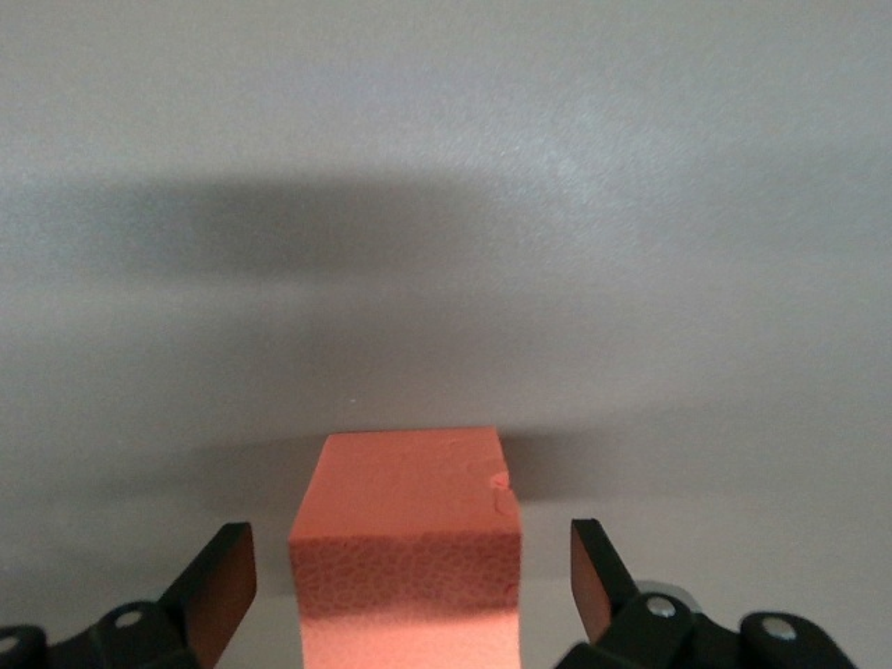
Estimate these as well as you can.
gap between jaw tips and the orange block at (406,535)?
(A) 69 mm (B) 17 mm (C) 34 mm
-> C
